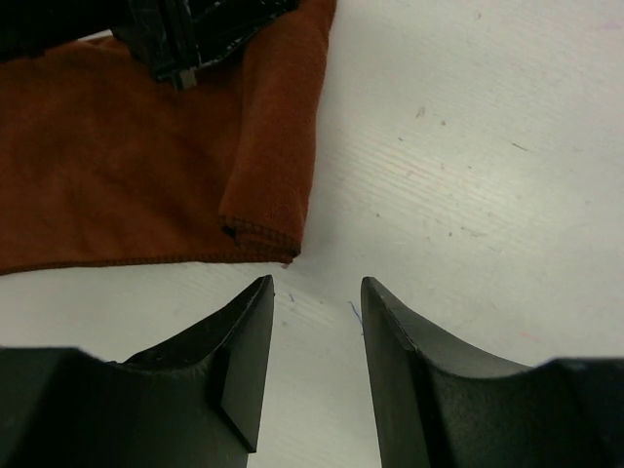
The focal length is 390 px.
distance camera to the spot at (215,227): 24 centimeters.
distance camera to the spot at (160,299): 26 centimeters.
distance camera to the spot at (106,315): 26 centimeters.
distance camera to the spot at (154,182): 24 centimeters.
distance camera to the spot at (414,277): 24 centimeters.
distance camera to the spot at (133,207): 24 centimeters.
